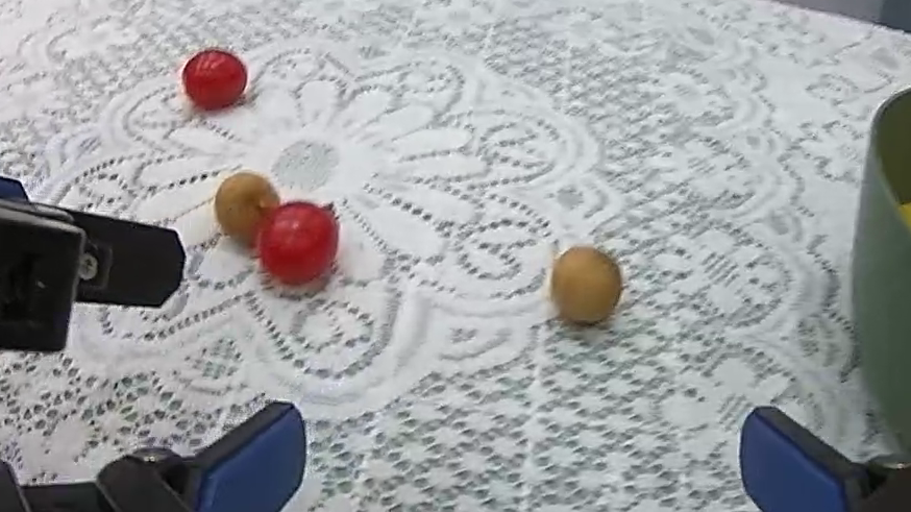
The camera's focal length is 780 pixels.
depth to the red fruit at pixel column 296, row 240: 26.4 centimetres
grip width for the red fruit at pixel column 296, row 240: 3.0 centimetres
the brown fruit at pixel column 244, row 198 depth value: 27.7 centimetres
